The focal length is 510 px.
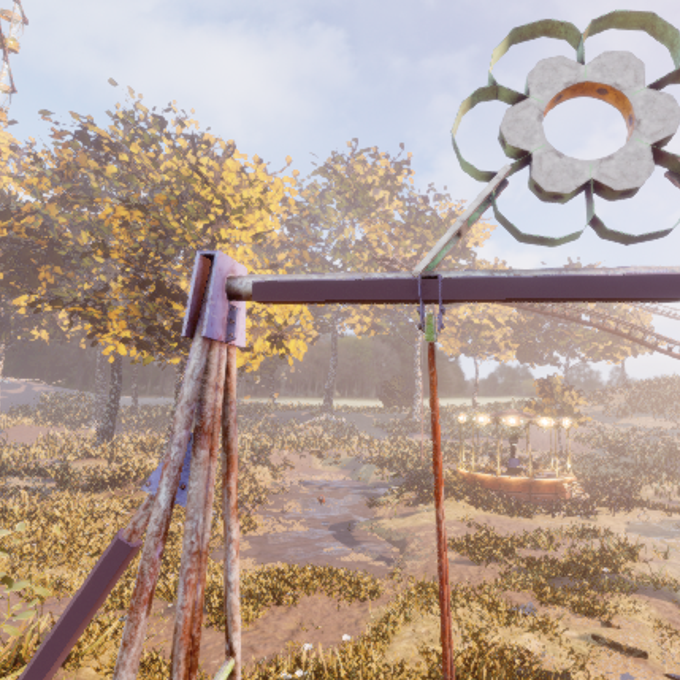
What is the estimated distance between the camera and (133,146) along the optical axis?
37.8 meters

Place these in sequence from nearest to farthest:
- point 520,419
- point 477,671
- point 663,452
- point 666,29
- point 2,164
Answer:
point 666,29 → point 477,671 → point 520,419 → point 663,452 → point 2,164

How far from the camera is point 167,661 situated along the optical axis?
34.1ft

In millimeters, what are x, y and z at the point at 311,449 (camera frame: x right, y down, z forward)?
(-2544, 9856, 48170)

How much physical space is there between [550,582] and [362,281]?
708 inches

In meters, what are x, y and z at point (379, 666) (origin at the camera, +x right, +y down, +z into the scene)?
(0.77, 6.05, 10.10)

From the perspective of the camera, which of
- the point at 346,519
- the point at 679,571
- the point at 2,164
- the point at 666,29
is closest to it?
the point at 666,29

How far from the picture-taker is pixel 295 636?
40.1ft

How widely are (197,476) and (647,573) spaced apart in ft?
68.7

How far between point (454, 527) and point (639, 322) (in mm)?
63595

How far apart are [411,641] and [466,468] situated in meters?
24.9

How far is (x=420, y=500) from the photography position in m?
31.4

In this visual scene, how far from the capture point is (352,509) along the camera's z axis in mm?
30413

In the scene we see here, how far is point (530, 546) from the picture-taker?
21.4 metres

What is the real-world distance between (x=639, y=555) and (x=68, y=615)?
23.4m

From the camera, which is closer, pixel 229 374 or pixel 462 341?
pixel 229 374

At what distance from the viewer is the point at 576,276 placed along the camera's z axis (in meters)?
2.08

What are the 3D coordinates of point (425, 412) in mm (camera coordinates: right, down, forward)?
(13168, 10709, 78154)

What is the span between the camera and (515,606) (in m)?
14.5

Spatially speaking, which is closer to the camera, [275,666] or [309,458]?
[275,666]

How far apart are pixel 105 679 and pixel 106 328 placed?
844 inches

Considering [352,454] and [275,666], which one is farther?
[352,454]

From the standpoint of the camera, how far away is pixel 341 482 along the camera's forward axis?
134ft
